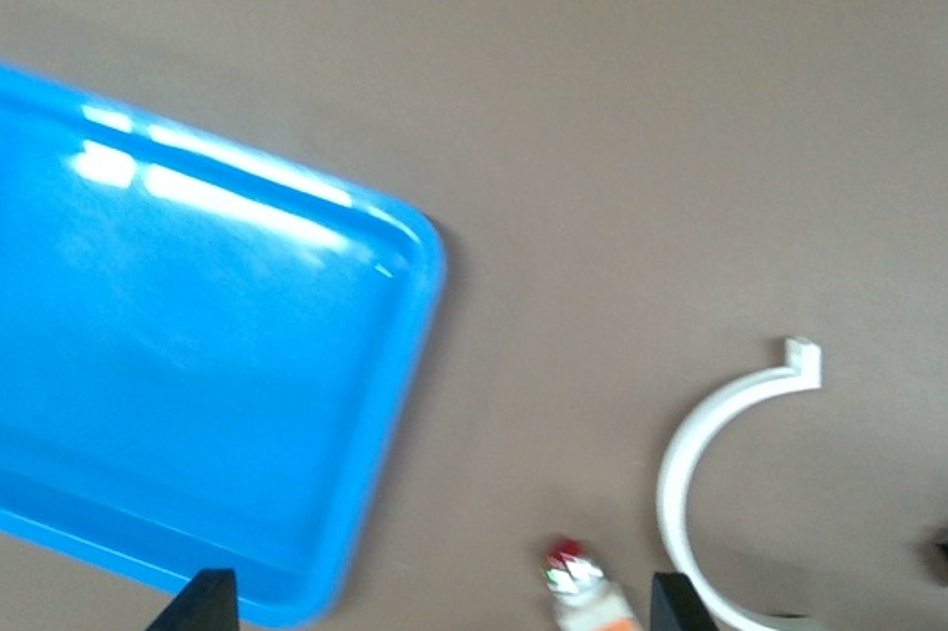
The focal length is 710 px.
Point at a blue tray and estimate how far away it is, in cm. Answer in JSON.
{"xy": [165, 323], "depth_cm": 43.4}
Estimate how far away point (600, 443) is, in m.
0.429
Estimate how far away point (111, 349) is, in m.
0.436
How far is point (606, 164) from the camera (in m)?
0.417
